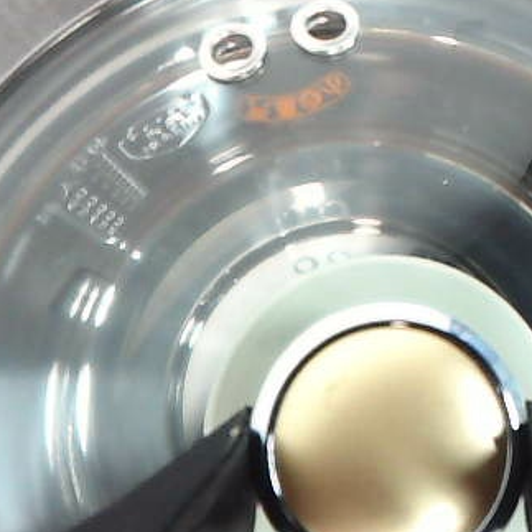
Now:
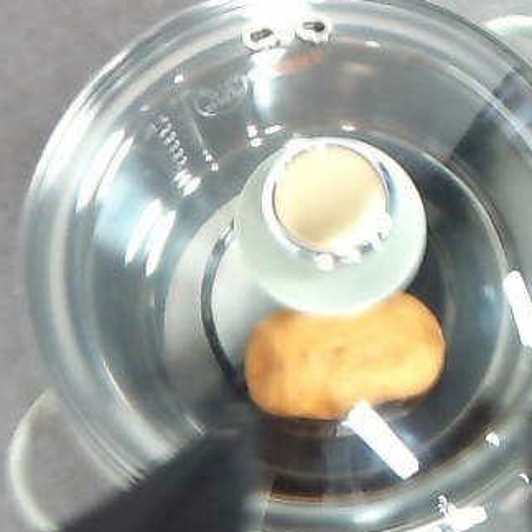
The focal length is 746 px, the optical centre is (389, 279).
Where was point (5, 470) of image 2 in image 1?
out of view
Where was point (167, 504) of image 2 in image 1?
on the gripper
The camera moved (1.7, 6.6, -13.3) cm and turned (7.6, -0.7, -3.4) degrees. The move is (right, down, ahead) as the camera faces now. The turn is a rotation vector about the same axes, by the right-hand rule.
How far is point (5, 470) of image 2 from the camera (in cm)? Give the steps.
Match in image 1: out of view, so can't triangulate
Depth: about 41.3 cm
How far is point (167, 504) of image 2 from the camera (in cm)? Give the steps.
Match in image 1: it moves with the camera, so can't triangulate
Depth: about 9.3 cm
